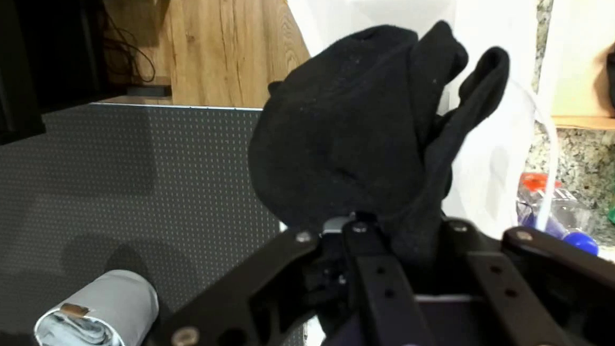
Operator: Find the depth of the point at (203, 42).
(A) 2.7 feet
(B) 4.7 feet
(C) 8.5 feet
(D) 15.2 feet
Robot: B
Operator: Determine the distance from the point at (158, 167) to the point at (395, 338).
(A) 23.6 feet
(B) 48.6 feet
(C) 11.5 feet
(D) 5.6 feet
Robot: D
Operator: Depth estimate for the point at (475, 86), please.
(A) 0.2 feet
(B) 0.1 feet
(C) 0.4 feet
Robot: C
